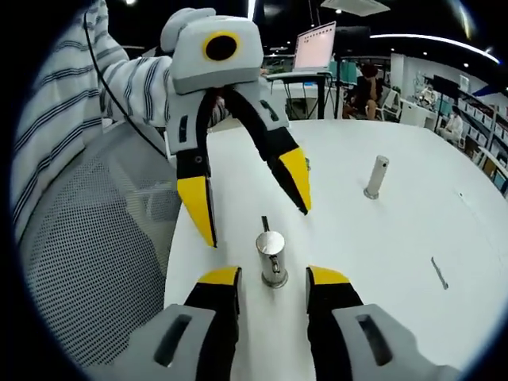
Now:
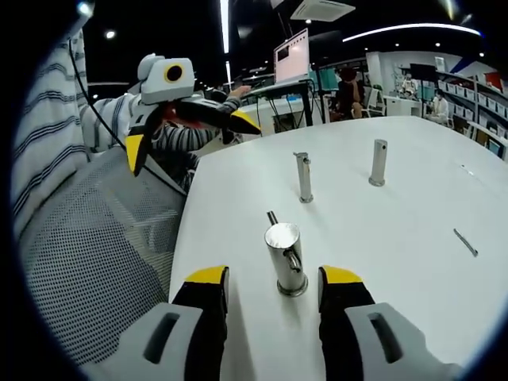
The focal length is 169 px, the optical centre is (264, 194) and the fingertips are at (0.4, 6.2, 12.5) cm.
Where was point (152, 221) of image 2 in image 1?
[151, 191]
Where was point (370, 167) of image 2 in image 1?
[367, 179]
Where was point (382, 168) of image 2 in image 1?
[378, 183]
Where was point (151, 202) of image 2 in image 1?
[150, 172]
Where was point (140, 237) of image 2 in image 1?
[139, 205]
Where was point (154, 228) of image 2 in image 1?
[152, 197]
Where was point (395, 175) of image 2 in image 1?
[391, 190]
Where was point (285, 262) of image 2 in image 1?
[269, 263]
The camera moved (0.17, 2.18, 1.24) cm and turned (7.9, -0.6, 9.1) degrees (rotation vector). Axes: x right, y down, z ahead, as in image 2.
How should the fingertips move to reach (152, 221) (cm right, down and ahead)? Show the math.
Match in image 1: (151, 191)
Lens distortion: too large to triangulate
Depth by eye ≈ 21.8 cm
Right of the camera ≈ -17.3 cm
Down from the camera ≈ 4.3 cm
From the fingertips = (right, down, depth) - fingertips = (-17.3, 4.3, 21.8) - (0.4, 6.2, 12.5) = (-17.7, -1.9, 9.3) cm
Between the fingers? no
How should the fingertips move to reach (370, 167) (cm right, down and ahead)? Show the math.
Match in image 1: (367, 179)
Lens distortion: too large to triangulate
Depth by eye ≈ 24.7 cm
Right of the camera ≈ 18.2 cm
Down from the camera ≈ -4.6 cm
From the fingertips = (right, down, depth) - fingertips = (18.2, -4.6, 24.7) - (0.4, 6.2, 12.5) = (17.8, -10.8, 12.2) cm
Between the fingers? no
